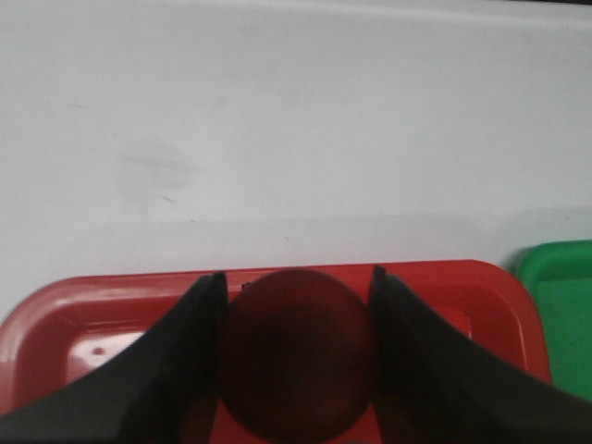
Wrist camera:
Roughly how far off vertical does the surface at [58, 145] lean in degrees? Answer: roughly 90 degrees
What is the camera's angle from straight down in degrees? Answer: roughly 16 degrees
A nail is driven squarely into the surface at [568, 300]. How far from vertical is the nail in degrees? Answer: roughly 4 degrees
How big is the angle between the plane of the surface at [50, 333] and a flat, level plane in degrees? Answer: roughly 60 degrees
